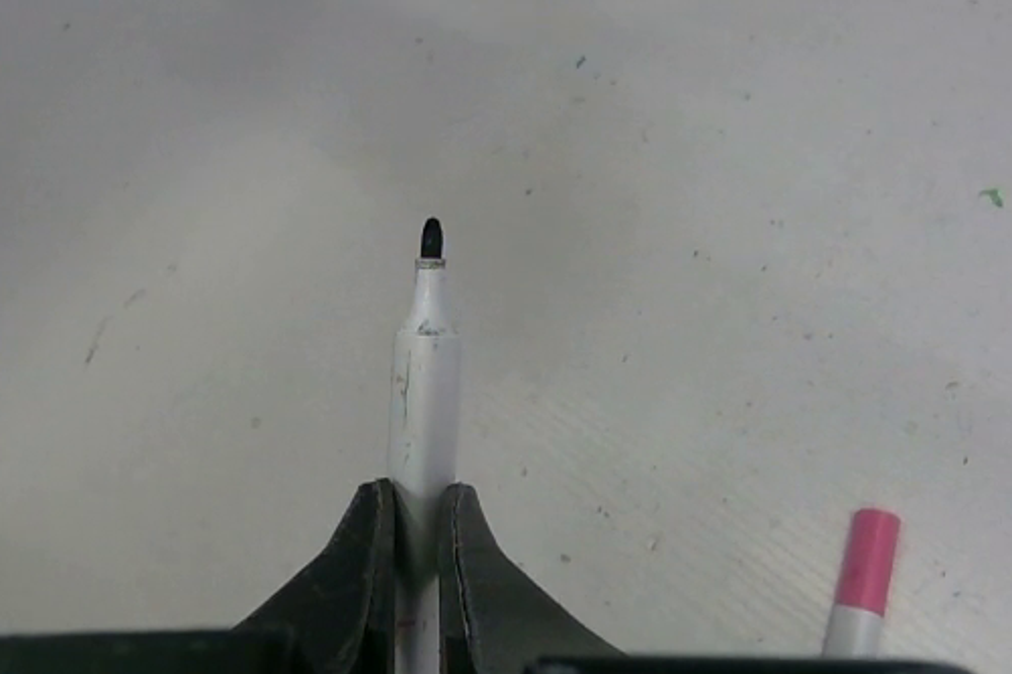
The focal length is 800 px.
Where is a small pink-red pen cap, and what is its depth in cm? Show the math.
Pixel: (873, 539)
Opposite edges: (859, 606), (878, 510)
Size in the image = √((878 − 859)² + (606 − 510)²) = 98 px
Physical size ≈ 2.9 cm
Distance from the camera = focal length × physical size ÷ size in the image = 800 × 2.9 ÷ 98 = 23.7 cm
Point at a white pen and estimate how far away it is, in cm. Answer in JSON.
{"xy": [428, 347], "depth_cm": 13.4}
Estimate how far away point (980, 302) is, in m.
0.26
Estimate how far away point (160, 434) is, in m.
0.34
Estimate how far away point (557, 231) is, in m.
0.31
